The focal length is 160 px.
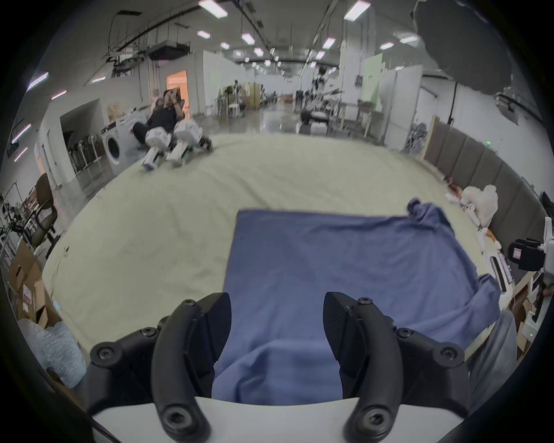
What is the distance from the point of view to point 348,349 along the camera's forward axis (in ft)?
0.21

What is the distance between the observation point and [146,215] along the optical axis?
351 millimetres

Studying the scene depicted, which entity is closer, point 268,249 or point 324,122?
point 268,249

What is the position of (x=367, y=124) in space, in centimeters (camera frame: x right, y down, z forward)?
(218.0, -235.6, 312.4)

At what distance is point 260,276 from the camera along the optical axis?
9.74 inches

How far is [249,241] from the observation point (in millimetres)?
299

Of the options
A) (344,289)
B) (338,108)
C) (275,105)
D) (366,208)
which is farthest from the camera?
(275,105)

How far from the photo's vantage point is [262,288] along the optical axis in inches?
9.14

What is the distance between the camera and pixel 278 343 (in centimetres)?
17.1

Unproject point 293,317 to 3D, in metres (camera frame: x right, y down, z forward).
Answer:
(0.021, 0.132, 0.199)

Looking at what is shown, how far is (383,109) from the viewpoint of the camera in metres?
2.53

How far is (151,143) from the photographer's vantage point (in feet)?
1.89

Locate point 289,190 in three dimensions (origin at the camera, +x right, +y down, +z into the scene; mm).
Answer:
(33, -83, 432)

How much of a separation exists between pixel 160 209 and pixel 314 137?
0.89 m

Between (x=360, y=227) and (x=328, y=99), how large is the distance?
4.13 meters

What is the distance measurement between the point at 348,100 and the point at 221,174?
5681 mm

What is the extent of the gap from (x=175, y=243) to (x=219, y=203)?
14.6 centimetres

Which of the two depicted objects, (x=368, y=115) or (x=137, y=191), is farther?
(x=368, y=115)

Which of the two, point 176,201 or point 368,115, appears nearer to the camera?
point 176,201

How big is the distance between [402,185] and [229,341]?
718 millimetres

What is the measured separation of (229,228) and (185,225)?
0.11m

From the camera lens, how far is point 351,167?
58.1cm

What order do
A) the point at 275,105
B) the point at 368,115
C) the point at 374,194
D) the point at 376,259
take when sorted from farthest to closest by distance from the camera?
the point at 275,105
the point at 368,115
the point at 374,194
the point at 376,259
